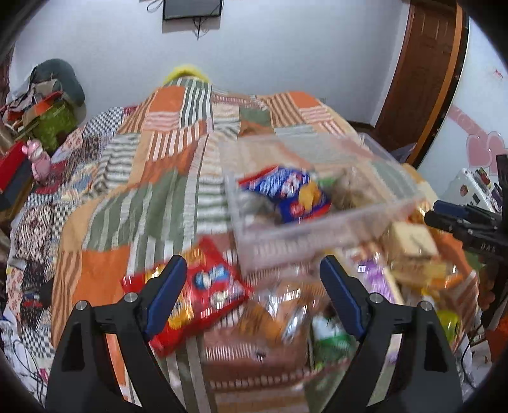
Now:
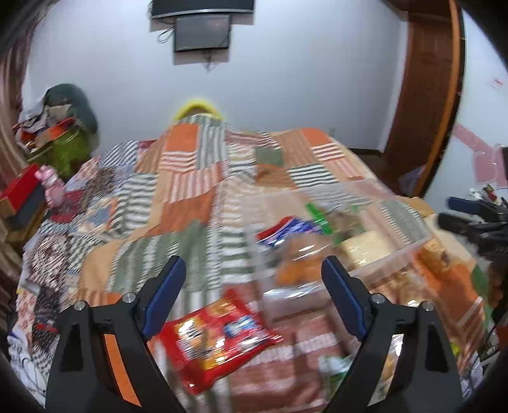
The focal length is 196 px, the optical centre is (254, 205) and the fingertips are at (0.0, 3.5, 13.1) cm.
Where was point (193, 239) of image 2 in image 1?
[169, 189]
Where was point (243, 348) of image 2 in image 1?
[216, 304]
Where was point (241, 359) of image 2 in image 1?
[214, 316]
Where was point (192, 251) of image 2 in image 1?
[167, 201]
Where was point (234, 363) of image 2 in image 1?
[206, 320]
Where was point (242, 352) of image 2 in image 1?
[214, 309]
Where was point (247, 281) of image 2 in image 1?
[223, 230]
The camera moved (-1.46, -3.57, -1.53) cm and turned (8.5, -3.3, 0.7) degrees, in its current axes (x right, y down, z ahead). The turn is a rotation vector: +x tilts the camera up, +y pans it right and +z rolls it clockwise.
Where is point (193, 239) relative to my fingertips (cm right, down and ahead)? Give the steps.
Same point in image 1: (169, 189)
Lens distortion: too large to triangulate
Depth ~ 29.5 cm
Right of the camera ~ -9.7 cm
Down from the camera ~ 5.4 cm
From the fingertips = (right, down, depth) - fingertips = (-9.7, 5.4, 29.5) - (0.0, 3.5, 13.1) = (-9.7, 1.9, 16.4) cm
Would closing now pinch that exact spot? no
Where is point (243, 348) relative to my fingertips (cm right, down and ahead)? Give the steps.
Same point in image 1: (216, 304)
Lens distortion: too large to triangulate
Depth ~ 16.7 cm
Right of the camera ~ -1.2 cm
Down from the camera ~ 15.2 cm
From the fingertips = (right, down, depth) - fingertips = (-1.2, 15.2, 16.7) - (0.0, 3.5, 13.1) = (-1.2, 11.7, 3.6) cm
Would closing now pinch that exact spot? no
